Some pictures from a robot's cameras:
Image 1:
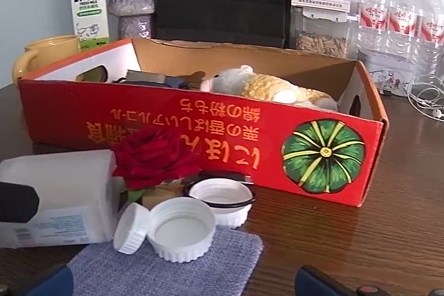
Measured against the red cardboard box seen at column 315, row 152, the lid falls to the left in the image.
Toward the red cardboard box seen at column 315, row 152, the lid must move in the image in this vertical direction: up.
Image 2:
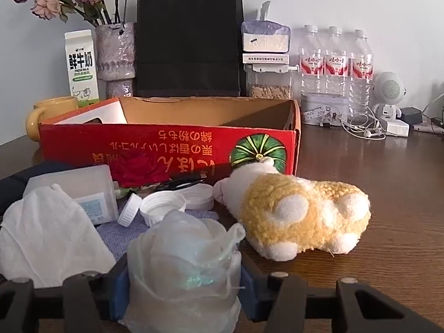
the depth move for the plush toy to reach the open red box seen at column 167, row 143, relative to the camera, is farther
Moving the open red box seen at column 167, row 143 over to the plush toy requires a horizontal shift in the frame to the right.
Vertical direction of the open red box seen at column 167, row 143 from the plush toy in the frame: up
